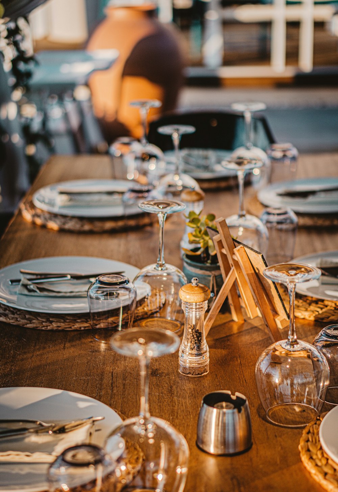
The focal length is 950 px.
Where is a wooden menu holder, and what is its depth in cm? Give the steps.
Position in the image: (246, 283)
Edge pixels: (216, 220), (275, 340)
Size in the image = sqrt((275 - 216)^2 + (340 - 220)^2) = 134 px
True size ≈ 20.5 cm
Distance = focal length * true size / size in the image = 950 * 20.5 / 134 = 145.3 cm
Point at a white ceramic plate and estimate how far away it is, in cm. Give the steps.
Position in the image: (81, 211)
Edge pixels: (33, 199), (141, 210)
Size in the image = sqrt((141 - 33)^2 + (210 - 199)^2) = 109 px
True size ≈ 24.7 cm
Distance = focal length * true size / size in the image = 950 * 24.7 / 109 = 215.3 cm
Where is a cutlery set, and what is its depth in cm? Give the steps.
Position in the image: (56, 276)
Edge pixels: (9, 279), (124, 272)
Size in the image = sqrt((124 - 9)^2 + (279 - 272)^2) = 115 px
True size ≈ 20.2 cm
Distance = focal length * true size / size in the image = 950 * 20.2 / 115 = 166.9 cm
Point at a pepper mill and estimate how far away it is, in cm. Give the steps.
Position in the image: (194, 330)
Edge pixels: (193, 375), (194, 277)
Size in the image = sqrt((194 - 193)^2 + (375 - 277)^2) = 98 px
True size ≈ 14.5 cm
Distance = focal length * true size / size in the image = 950 * 14.5 / 98 = 140.6 cm
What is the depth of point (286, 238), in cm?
185.8
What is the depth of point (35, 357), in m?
1.45
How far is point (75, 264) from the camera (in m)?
1.78
